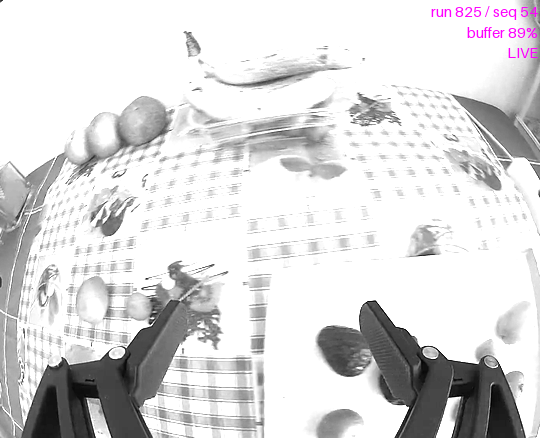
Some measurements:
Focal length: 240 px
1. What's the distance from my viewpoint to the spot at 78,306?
18cm.
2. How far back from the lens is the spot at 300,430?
13cm.
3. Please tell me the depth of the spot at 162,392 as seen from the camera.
16cm.
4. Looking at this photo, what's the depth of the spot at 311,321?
18cm.
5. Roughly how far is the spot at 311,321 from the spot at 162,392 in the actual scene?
15cm.
